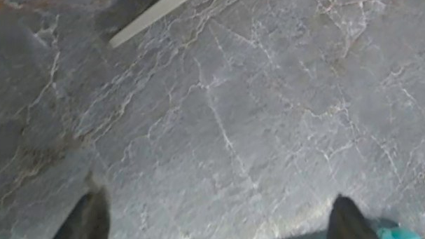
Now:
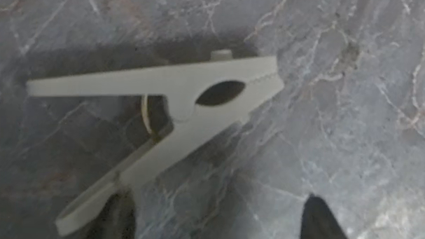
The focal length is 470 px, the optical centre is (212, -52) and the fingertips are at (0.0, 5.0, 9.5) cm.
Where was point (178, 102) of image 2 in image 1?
out of view
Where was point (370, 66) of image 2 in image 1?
out of view
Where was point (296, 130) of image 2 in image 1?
[251, 0]
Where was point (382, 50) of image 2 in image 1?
out of view
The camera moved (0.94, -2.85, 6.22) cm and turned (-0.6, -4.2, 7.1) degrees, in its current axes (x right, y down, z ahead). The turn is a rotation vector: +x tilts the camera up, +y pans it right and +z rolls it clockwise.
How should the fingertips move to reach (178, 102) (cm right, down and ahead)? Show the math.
Match in image 1: out of view, so can't triangulate
Depth ≈ 10.5 cm
Right of the camera ≈ -0.8 cm
Down from the camera ≈ 3.2 cm
Offset = (right, down, depth) − fingertips = (-0.8, 3.2, 10.5) − (0.0, 5.0, 9.5) = (-0.8, -1.8, 1.0) cm
Between the fingers? no
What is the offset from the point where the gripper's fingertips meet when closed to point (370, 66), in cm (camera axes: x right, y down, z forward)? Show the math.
Match in image 1: out of view, so can't triangulate
Depth ≈ 12.6 cm
Right of the camera ≈ 4.2 cm
Down from the camera ≈ 3.0 cm
Offset = (right, down, depth) − fingertips = (4.2, 3.0, 12.6) − (0.0, 5.0, 9.5) = (4.2, -2.0, 3.1) cm
Between the fingers? no
